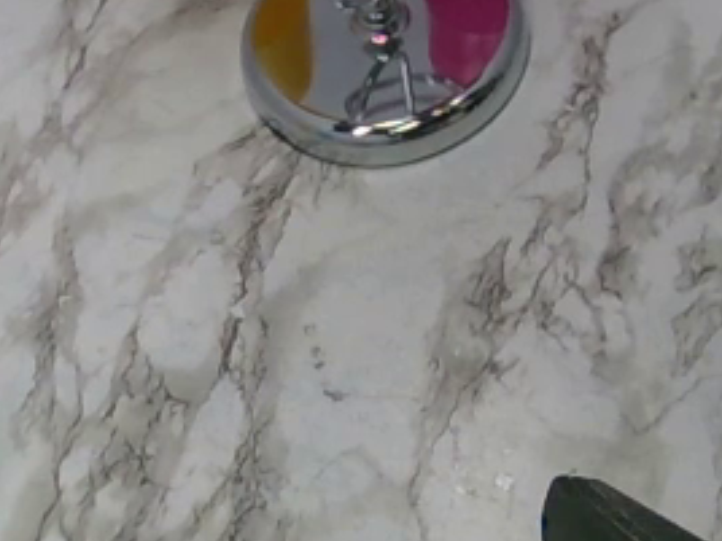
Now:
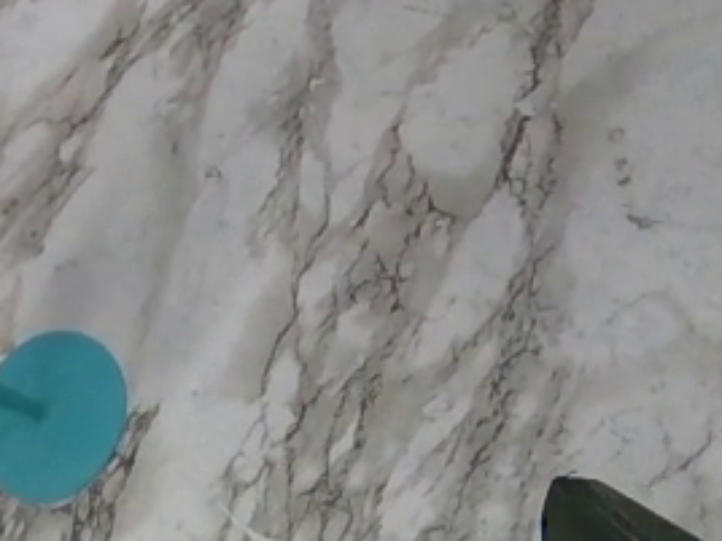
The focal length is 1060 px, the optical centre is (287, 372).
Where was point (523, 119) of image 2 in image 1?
[237, 321]
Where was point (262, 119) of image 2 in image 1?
[19, 332]
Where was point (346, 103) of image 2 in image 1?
[90, 315]
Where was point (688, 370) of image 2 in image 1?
[381, 509]
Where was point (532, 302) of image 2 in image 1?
[255, 467]
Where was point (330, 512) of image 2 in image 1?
out of view
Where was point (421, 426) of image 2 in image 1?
out of view
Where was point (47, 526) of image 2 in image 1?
out of view
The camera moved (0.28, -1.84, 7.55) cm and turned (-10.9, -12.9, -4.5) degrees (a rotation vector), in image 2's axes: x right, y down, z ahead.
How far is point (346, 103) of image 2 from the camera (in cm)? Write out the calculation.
Match in image 1: (90, 315)
Lens distortion: small
With the camera's turn undone = (90, 315) rotated by (10.9, 12.9, 4.5) degrees = (342, 104)
Disparity in x = 342 − 346 = -4 px, too small to triangulate
Depth by eye ≈ 43.7 cm
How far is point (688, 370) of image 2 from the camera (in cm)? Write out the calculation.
Match in image 1: (381, 509)
Lens distortion: small
With the camera's turn undone = (381, 509) rotated by (10.9, 12.9, 4.5) degrees = (626, 324)
Disparity in x = 626 − 688 = -62 px
Pixels from centre = 626 − 287 = 339 px
Depth = (focal length × move right − pixels from centre × move ahead) / disparity = (1060 × 0.28 − 339 × 7.55) / (-62) = (296.8 − 2559.45) / (-62) = -2262.65 / (-62) = 36.5 cm
